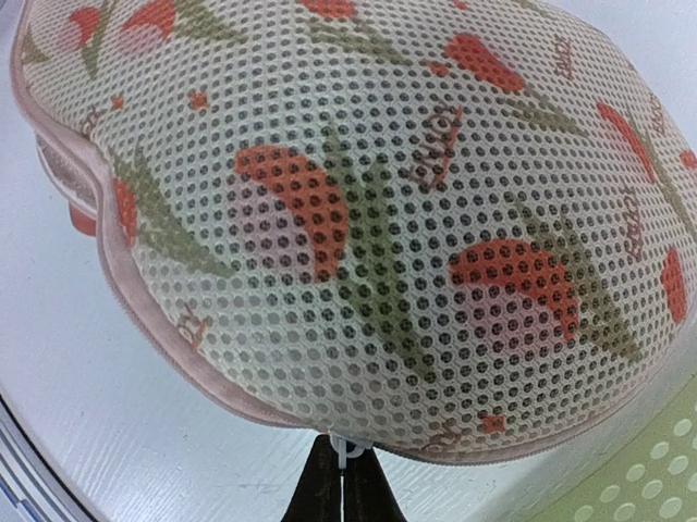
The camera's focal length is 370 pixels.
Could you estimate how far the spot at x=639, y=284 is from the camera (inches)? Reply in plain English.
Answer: About 2.6 in.
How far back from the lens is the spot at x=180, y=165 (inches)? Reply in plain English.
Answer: Maybe 2.9 in.
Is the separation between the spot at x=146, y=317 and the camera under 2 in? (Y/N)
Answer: N
